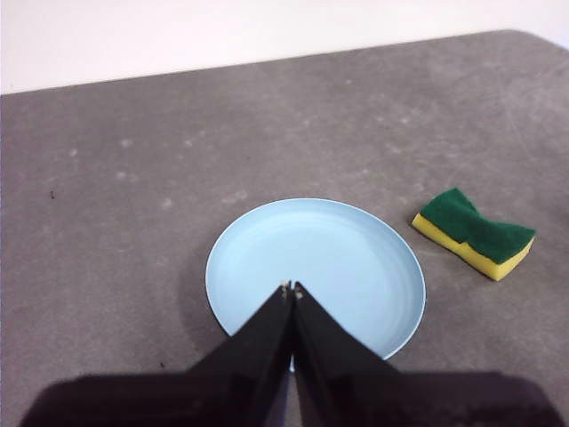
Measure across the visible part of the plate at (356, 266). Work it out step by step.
True size ≈ 20.4 cm
Edges: (209, 256), (424, 289)
Apparent size = √((424 - 209)² + (289 - 256)²) = 218 px
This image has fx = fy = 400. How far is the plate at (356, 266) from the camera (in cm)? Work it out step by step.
Distance = focal length × true size / apparent size = 400 × 20.4 / 218 = 37.4 cm
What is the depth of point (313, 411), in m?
0.089
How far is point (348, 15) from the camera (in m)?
0.802
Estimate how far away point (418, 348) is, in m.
0.354
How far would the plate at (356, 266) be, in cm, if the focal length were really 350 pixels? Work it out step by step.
Distance = focal length × true size / apparent size = 350 × 20.4 / 218 = 32.8 cm
